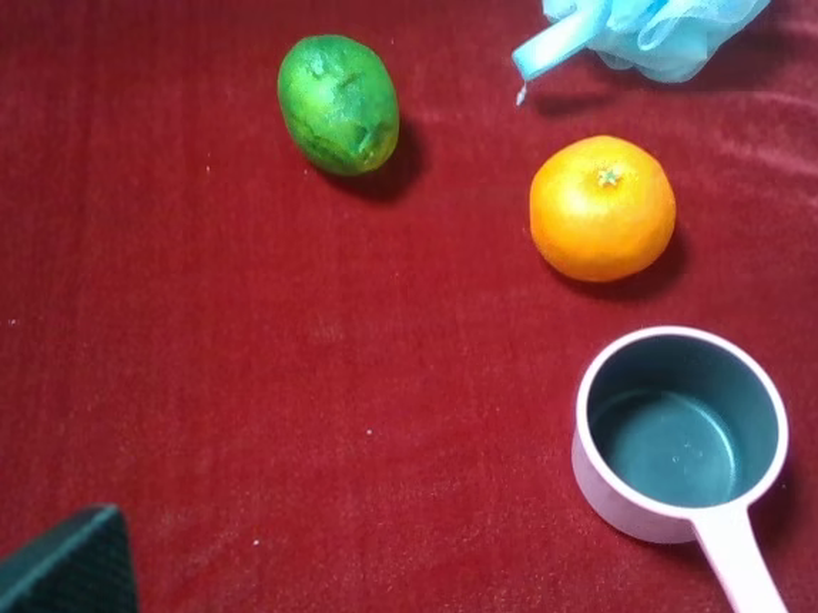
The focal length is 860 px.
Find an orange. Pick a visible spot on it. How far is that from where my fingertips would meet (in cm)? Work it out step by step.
Where the fingertips would meet: pixel (487, 558), depth: about 12.4 cm
Orange: pixel (603, 210), depth: about 41.9 cm
Ahead = object depth - fingertip depth = 41.9 - 12.4 = 29.5 cm
Right of the fingertips: about 6.4 cm
Down from the fingertips: about -9.7 cm
Straight-line distance = sqrt(ahead^2 + right^2 + down^2) = sqrt(29.5^2 + 6.4^2 + (-9.7)^2) = 31.7 cm
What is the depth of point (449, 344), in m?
0.443
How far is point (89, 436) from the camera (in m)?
0.418
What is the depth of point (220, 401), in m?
0.427
